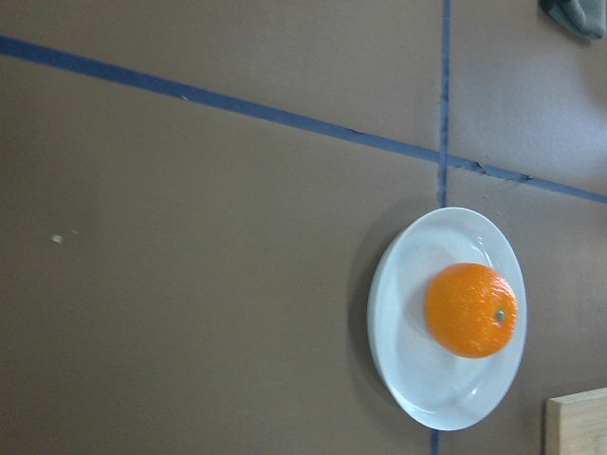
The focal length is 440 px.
depth of the orange at (472, 311)

361 mm

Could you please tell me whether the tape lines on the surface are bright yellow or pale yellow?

Neither; they are blue.

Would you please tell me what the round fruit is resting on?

The round fruit is resting on a white oval-looking dish.

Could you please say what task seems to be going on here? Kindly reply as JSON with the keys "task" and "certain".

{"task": "possibly picking up or placing a fruit on a dish", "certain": false}

what depth is the spot at (122, 411) at

259 mm

